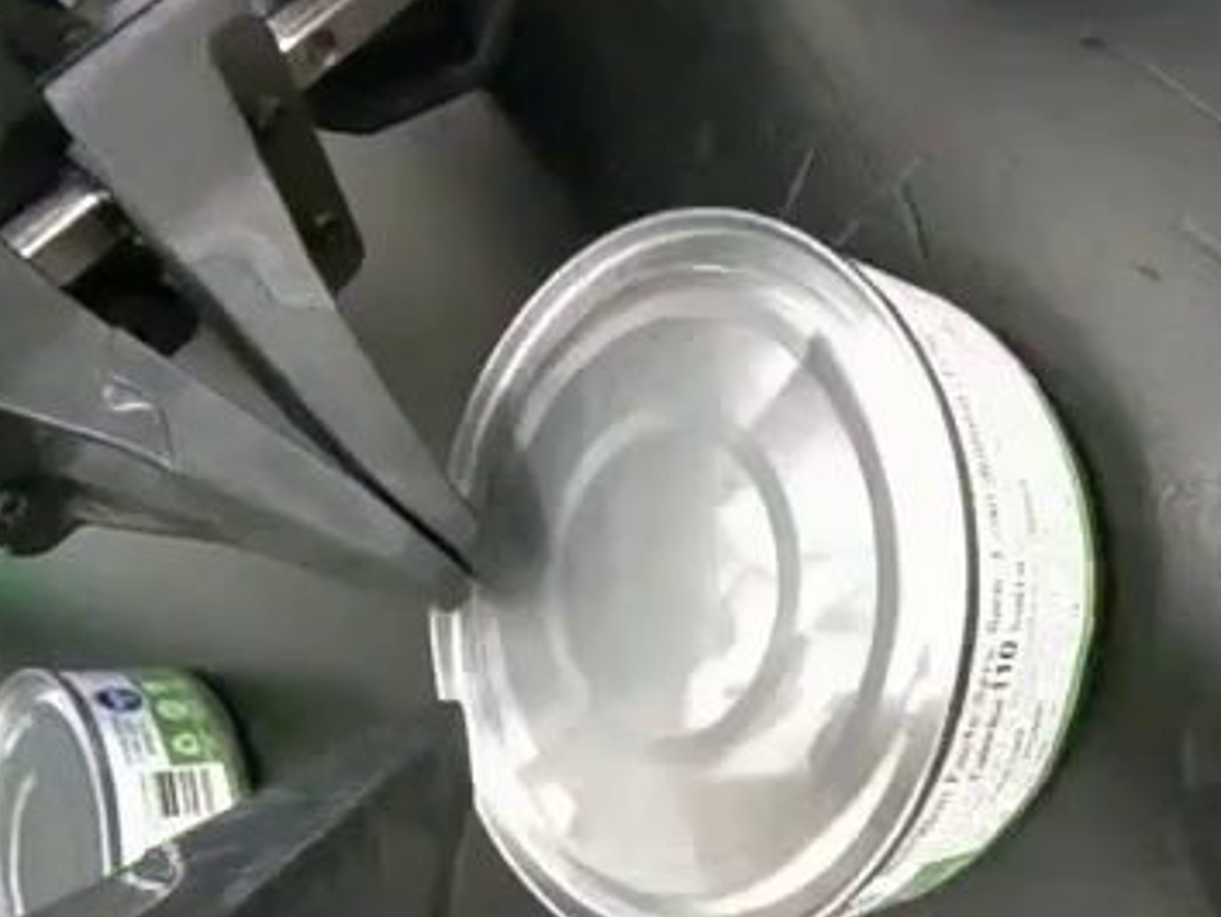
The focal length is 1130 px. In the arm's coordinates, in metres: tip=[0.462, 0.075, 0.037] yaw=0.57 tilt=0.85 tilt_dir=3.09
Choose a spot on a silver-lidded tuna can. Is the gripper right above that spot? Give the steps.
Silver-lidded tuna can: at (767, 642)
Spot straight below the gripper: (876, 764)
Error right in the image: about -0.014 m
Error up in the image: about 0.012 m
Image right, in the arm's axes = (cos(yaw), sin(yaw)) = (cos(0.57), sin(0.57)) = (0.842, 0.540)
Image up, in the arm's axes = (-sin(yaw), cos(yaw)) = (-0.540, 0.842)
Move = error right * image right + error up * image up = -0.014 * (0.842, 0.540) + 0.012 * (-0.540, 0.842) = (-0.018, 0.003) m
New position = tip + move = (0.462, 0.075) + (-0.018, 0.003) = (0.444, 0.078) m
Distance to move = sqrt((-0.018)^2 + 0.003^2) = 0.018 m
Lined up (within 0.02 m)? 0.018 < 0.02, so yes
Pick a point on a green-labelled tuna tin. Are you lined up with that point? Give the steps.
Green-labelled tuna tin: at (108, 753)
Spot straight below the gripper: (876, 764)
Error right in the image: about -0.194 m
Error up in the image: about -0.008 m
Image right, in the arm's axes = (cos(yaw), sin(yaw)) = (cos(0.57), sin(0.57)) = (0.842, 0.540)
Image up, in the arm's axes = (-sin(yaw), cos(yaw)) = (-0.540, 0.842)
Move = error right * image right + error up * image up = -0.194 * (0.842, 0.540) + (-0.008) * (-0.540, 0.842) = (-0.159, -0.111) m
New position = tip + move = (0.462, 0.075) + (-0.159, -0.111) = (0.303, -0.036) m
Distance to move = sqrt((-0.159)^2 + (-0.111)^2) = 0.194 m
Lined up (within 0.02 m)? 0.194 >= 0.02, so no
